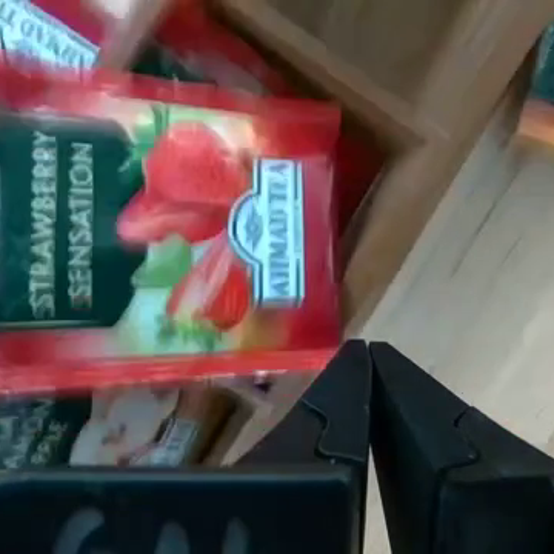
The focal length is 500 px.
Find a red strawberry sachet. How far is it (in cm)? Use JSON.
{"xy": [157, 276], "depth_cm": 10.6}
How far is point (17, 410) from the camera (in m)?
0.11
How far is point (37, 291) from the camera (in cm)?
9.7
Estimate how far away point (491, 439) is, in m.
0.07
